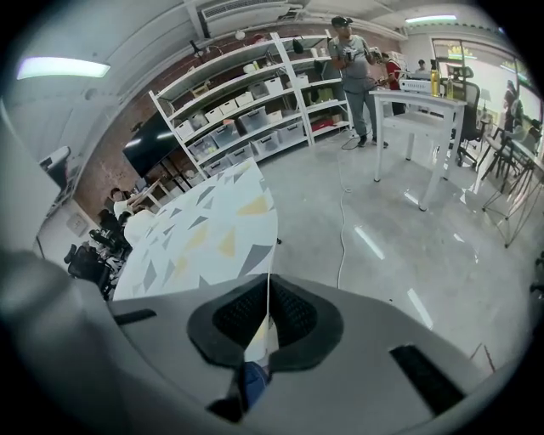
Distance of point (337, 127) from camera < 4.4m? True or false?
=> True
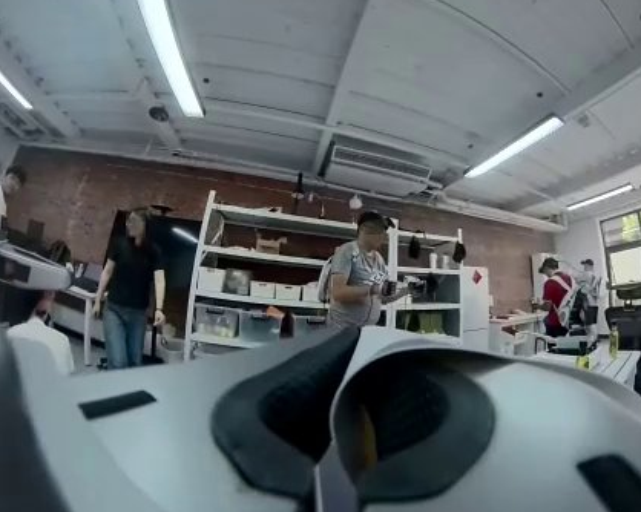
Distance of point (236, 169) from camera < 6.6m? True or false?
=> True
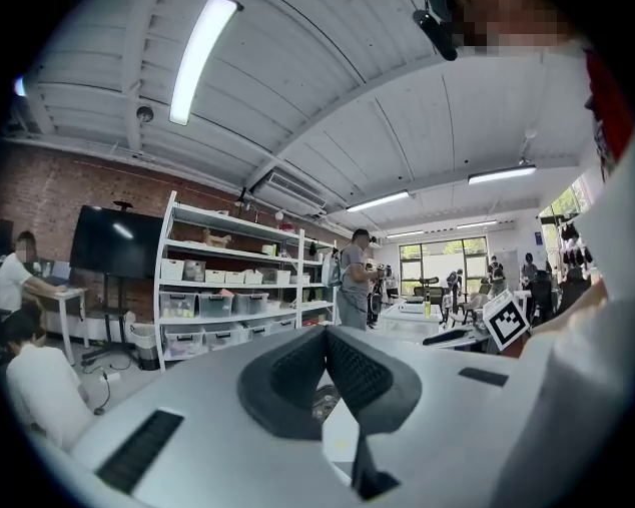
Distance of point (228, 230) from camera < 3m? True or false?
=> True
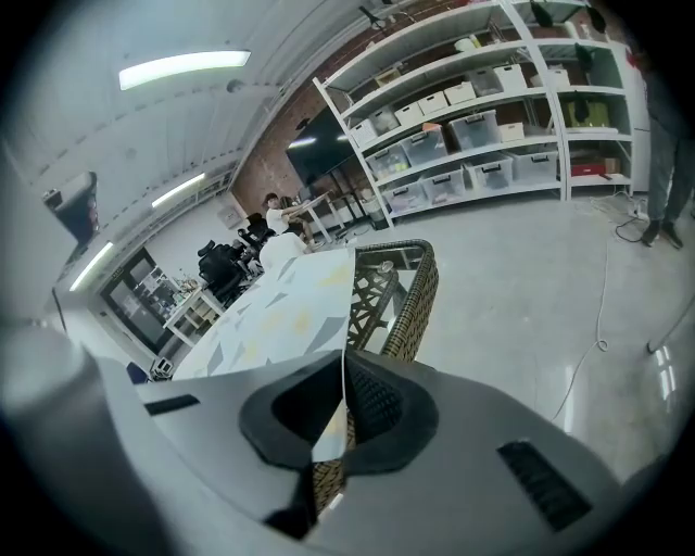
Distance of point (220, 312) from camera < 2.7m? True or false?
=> True
